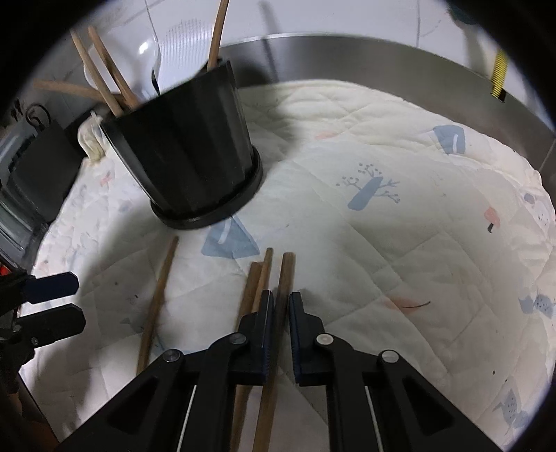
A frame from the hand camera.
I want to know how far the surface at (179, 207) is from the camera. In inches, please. I'd estimate 5.9in.
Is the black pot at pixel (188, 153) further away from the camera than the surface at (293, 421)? yes
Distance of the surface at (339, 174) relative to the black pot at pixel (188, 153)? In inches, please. The distance is about 4.9in.
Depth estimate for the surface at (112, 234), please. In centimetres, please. Depth: 18.1cm.
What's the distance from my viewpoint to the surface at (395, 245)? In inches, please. Somewhere near 5.4in.
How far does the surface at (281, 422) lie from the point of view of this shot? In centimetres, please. Maybe 8.9cm.
